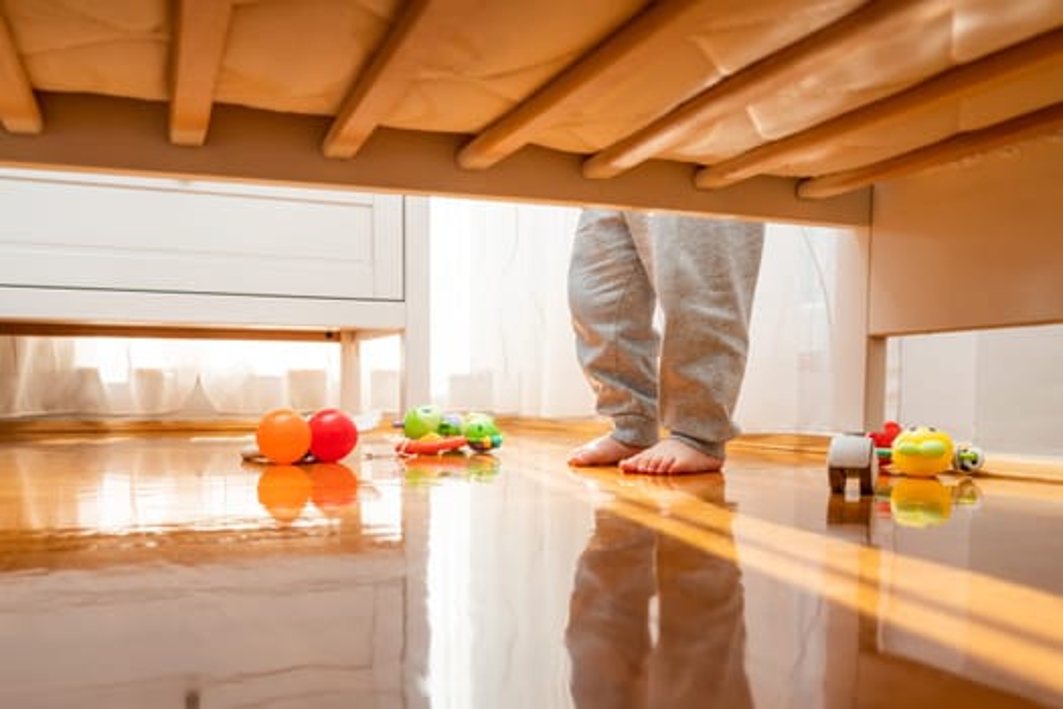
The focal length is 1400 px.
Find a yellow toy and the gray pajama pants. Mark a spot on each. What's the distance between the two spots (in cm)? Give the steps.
Yellow toy: at (922, 452), depth: about 162.9 cm
Gray pajama pants: at (687, 331), depth: about 164.6 cm
Offset across the image: about 30.7 cm
Depth offset = 164.6 - 162.9 = 1.7 cm
Distance = sqrt(offset across the image^2 + depth offset^2) = sqrt(30.7^2 + 1.7^2) = 30.7 cm
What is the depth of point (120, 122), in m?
1.306
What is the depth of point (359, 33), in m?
1.141
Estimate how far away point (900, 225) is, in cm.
162.4
